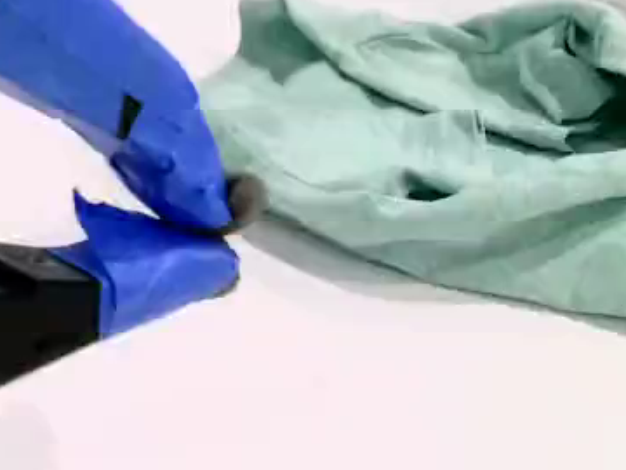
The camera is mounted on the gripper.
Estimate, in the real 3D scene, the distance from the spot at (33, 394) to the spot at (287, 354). 0.060m
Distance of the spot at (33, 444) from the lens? 0.159m
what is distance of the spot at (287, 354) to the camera 0.185m
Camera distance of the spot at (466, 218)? 0.202m
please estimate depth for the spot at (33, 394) 0.171m
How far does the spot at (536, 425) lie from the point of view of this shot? 0.167m
